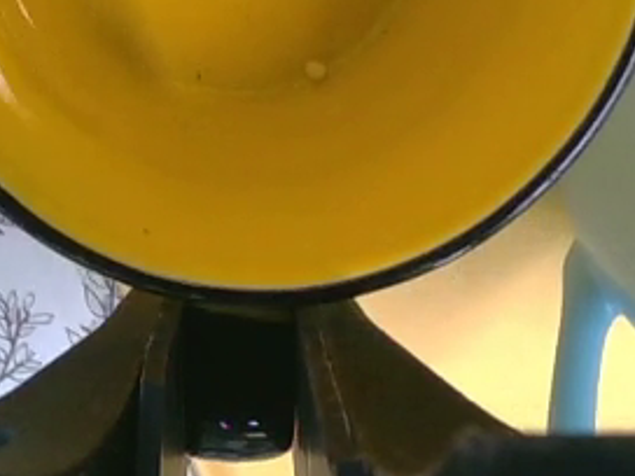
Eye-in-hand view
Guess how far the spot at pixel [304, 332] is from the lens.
11 centimeters
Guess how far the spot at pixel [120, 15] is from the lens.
14 centimeters
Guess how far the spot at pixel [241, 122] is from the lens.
14 centimeters
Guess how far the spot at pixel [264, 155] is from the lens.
13 centimeters
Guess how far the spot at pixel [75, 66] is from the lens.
12 centimeters
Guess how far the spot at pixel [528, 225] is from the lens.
21 centimeters
